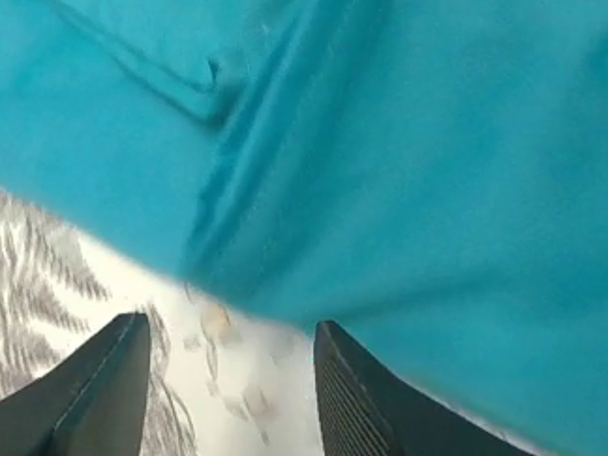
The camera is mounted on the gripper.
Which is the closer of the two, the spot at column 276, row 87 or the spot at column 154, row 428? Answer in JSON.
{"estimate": "spot at column 276, row 87"}

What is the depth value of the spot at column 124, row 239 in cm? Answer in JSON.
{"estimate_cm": 22.4}

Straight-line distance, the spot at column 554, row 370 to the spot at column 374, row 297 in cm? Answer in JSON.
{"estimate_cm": 4.5}

